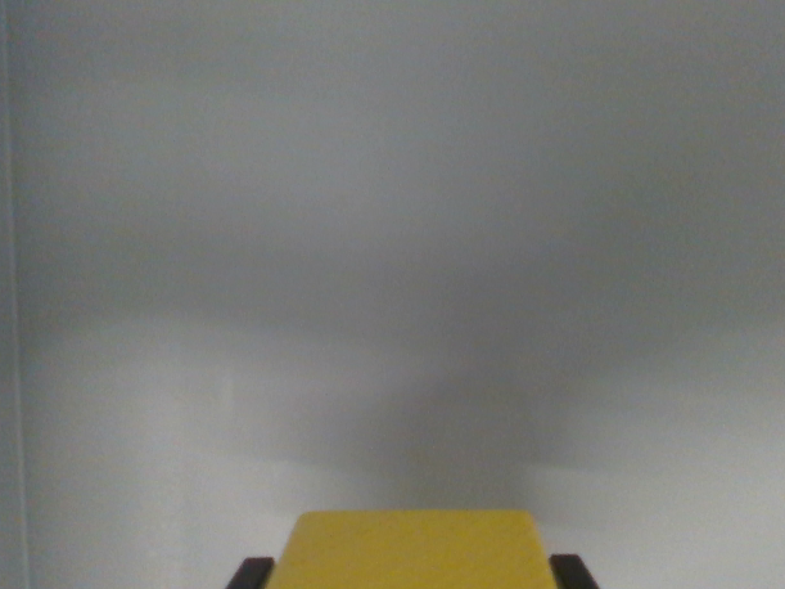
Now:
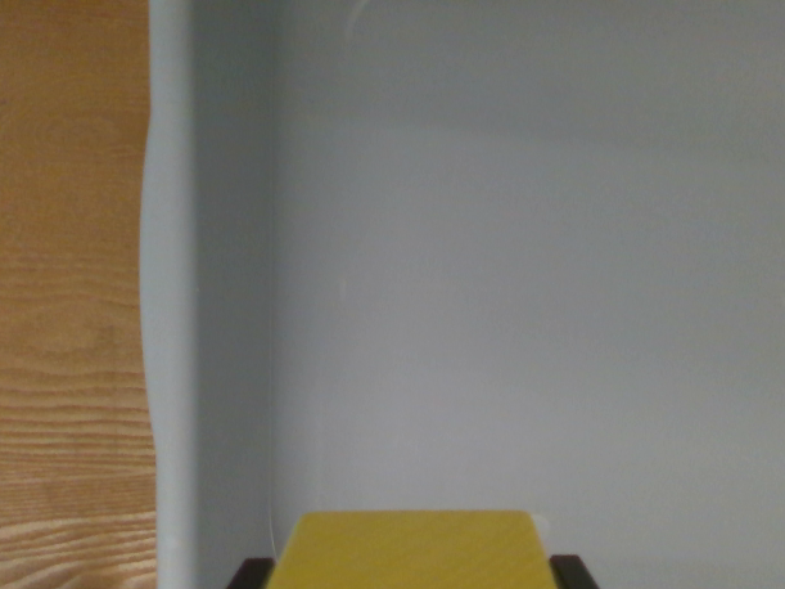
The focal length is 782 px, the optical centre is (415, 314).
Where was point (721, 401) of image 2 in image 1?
out of view
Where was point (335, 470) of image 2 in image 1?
out of view
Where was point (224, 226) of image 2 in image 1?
out of view
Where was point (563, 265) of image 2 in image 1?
[775, 347]
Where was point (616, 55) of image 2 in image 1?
out of view
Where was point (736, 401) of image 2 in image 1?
out of view
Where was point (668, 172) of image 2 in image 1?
out of view
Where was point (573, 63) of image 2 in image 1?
out of view
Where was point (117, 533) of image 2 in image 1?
out of view
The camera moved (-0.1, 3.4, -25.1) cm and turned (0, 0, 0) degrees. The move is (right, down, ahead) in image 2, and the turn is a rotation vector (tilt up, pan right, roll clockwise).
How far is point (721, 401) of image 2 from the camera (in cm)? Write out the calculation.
Match in image 1: out of view, so can't triangulate
Estimated depth ≈ 43.1 cm
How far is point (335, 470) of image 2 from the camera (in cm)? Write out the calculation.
Match in image 1: out of view, so can't triangulate
Estimated depth ≈ 44.0 cm
